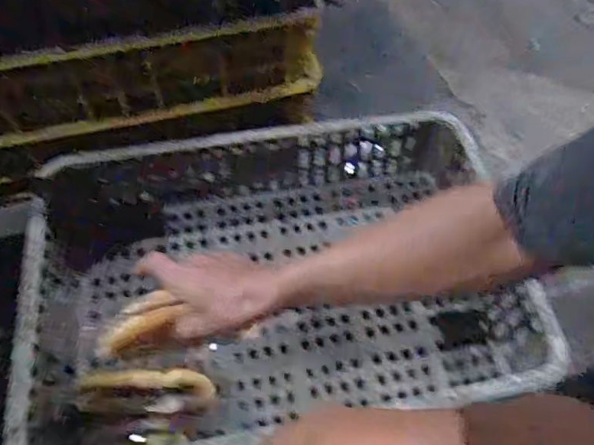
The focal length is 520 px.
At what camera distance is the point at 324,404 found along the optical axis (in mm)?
674

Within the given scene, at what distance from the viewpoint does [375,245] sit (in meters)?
0.405

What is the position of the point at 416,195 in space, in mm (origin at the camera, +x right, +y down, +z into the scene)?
(196, -44, 836)

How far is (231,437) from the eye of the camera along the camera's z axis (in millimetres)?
529

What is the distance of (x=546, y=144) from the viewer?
3.008 ft

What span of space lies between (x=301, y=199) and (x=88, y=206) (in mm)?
317

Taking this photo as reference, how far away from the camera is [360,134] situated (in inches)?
30.21

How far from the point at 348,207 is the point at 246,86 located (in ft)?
0.804

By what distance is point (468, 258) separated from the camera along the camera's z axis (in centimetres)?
37.2

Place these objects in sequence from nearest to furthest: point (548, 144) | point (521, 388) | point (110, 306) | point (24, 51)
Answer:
point (521, 388), point (24, 51), point (110, 306), point (548, 144)

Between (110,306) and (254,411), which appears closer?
(254,411)

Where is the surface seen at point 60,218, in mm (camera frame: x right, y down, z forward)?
(-333, -6, 757)

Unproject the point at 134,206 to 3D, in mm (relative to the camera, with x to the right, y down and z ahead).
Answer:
(-243, -24, 796)

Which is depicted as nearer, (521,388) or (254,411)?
(521,388)

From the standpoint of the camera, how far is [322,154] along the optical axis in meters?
0.787

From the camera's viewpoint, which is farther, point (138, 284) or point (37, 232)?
point (138, 284)

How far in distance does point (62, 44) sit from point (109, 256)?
29.5 cm

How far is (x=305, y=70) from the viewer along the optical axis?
0.785 meters

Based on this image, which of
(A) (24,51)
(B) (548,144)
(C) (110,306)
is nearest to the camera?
(A) (24,51)

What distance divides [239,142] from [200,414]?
35.9cm

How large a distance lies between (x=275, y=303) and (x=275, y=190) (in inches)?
16.67

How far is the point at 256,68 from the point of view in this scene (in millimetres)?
758

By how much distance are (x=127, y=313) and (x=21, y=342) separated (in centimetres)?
14.9
